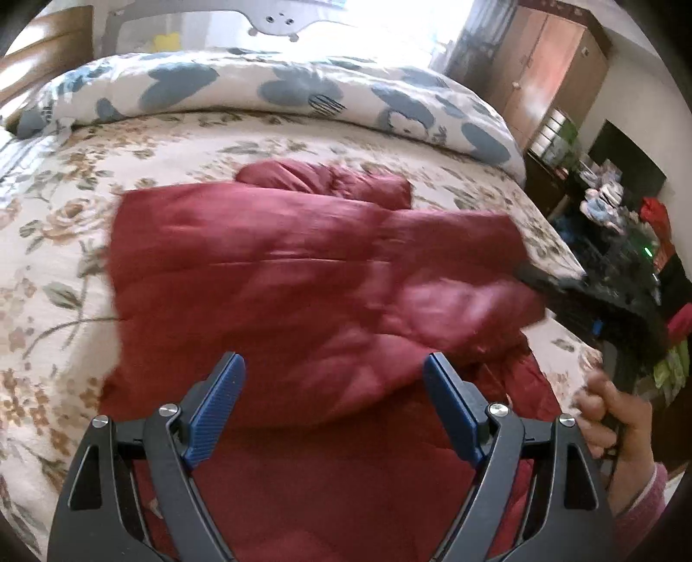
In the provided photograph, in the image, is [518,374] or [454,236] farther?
[518,374]

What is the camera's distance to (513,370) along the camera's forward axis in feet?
0.85

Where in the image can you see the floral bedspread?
[56, 242]

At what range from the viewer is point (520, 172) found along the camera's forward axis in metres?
0.90

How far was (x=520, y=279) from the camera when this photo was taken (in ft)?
0.66

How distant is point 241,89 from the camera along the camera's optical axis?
527 millimetres

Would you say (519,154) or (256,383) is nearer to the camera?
(256,383)

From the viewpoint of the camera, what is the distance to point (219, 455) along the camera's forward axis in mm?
143

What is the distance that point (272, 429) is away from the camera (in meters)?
0.16

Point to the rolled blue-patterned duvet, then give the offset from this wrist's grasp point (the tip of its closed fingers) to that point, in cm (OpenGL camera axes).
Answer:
(277,91), offset (-14.5, 53.6, -42.4)

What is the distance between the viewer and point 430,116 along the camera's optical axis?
0.71 metres

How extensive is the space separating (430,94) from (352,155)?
545mm

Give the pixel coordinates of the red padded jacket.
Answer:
[303,281]

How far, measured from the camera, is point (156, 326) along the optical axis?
142 mm

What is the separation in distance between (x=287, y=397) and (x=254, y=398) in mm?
21

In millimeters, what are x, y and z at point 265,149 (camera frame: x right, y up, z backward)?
(-137, 271, -480)

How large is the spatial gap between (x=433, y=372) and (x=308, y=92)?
734mm

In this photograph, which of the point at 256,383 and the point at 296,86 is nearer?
the point at 256,383

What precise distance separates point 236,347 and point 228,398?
68 mm

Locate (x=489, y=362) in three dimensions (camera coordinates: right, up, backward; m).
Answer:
(0.172, -0.087, -0.249)
